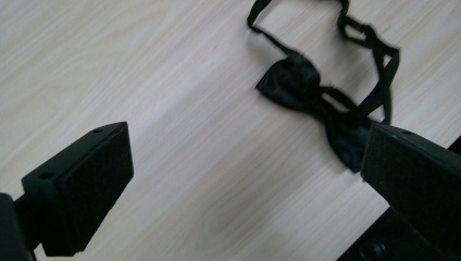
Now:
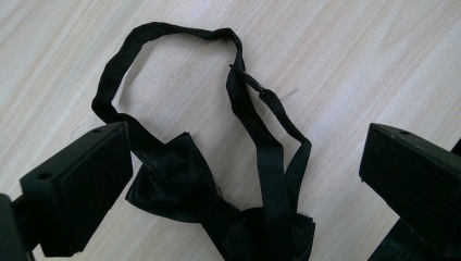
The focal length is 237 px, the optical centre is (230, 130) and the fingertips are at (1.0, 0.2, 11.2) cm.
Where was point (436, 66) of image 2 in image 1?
out of view
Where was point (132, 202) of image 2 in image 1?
[261, 90]
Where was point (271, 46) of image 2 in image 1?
[373, 2]
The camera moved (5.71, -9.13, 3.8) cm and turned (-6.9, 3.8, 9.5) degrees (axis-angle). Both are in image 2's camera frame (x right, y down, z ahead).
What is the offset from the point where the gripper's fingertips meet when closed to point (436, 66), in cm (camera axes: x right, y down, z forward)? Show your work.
Match in image 1: out of view, so can't triangulate
Estimated depth ≈ 13.5 cm
Right of the camera ≈ 11.9 cm
Down from the camera ≈ -3.7 cm
Offset = (right, down, depth) − fingertips = (11.9, -3.7, 13.5) − (1.0, 0.2, 11.2) = (10.9, -3.9, 2.3) cm
Would closing now pinch that exact spot? no
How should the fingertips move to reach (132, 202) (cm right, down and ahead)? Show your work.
Match in image 1: (261, 90)
Lens distortion: small
Without the rotation = (261, 90) rotated by (6.9, -3.8, -9.5) degrees = (236, 57)
Disparity in y = 57 − 202 = -145 px
Pixels from centre = 57 − 130 = -73 px
Depth = (focal length × move down − pixels from centre × move ahead) ÷ disparity = (237 × (-9.13) − (-73) × 3.8) ÷ (-145) = (-2163.81 − (-277.4)) ÷ (-145) = -1886.41 ÷ (-145) = 13.0 cm
Right of the camera = (x − centre x) × depth ÷ focal length = (132 − 230) × 13.0 ÷ 237 = -5.4 cm
Down from the camera = (y − centre y) × depth ÷ focal length = (202 − 130) × 13.0 ÷ 237 = 3.9 cm
Offset = (right, down, depth) − fingertips = (-5.4, 3.9, 13.0) − (1.0, 0.2, 11.2) = (-6.4, 3.7, 1.8) cm
Would closing now pinch that exact spot? no
